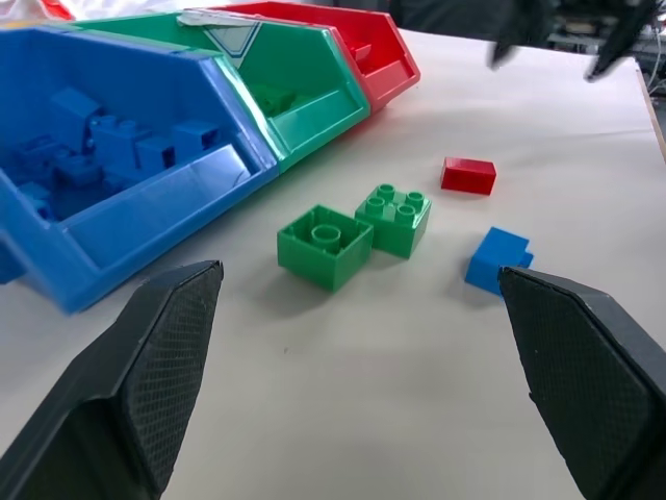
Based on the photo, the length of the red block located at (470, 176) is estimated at 0.032 metres.
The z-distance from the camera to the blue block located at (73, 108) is 0.237 metres.
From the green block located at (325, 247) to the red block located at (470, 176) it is 0.128 metres.
